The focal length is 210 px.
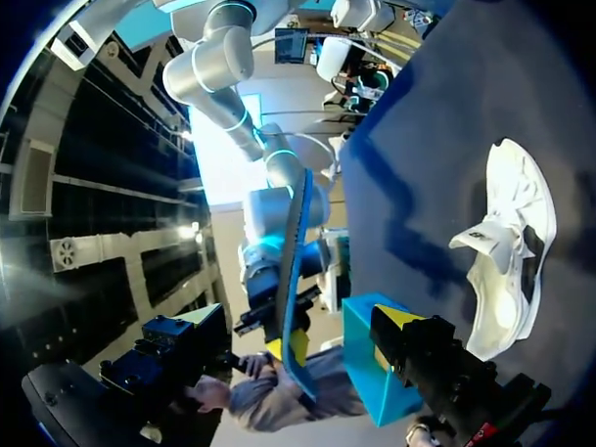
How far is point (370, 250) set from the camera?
76.1 centimetres

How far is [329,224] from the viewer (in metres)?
2.426

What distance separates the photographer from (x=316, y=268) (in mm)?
1919

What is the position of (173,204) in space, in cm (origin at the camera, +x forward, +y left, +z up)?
(455.5, 313.9, 49.0)

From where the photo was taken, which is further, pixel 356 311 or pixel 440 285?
pixel 356 311

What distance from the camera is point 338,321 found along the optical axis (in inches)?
97.94

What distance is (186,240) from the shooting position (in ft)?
16.173

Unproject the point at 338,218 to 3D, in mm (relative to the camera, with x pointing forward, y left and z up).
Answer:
(2428, -475, 59)

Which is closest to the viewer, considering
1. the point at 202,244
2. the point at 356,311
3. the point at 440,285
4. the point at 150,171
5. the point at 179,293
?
the point at 440,285

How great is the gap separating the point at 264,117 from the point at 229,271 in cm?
187.3

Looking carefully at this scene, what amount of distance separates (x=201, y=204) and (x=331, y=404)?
597.4cm

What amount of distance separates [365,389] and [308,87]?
8.787 ft

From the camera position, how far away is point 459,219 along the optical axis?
1.010ft

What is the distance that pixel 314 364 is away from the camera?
725 millimetres

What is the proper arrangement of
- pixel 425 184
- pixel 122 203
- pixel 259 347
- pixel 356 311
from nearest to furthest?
pixel 425 184, pixel 356 311, pixel 259 347, pixel 122 203

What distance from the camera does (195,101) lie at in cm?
34.8

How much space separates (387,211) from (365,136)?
0.298 meters

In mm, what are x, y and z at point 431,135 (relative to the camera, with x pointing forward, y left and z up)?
(353, -288, 194)

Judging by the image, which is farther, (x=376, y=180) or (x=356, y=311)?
(x=376, y=180)

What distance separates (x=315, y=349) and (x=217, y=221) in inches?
79.05

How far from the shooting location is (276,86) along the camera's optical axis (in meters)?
2.054

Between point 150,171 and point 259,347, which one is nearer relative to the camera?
point 259,347

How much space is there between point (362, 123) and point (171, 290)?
509.4 centimetres
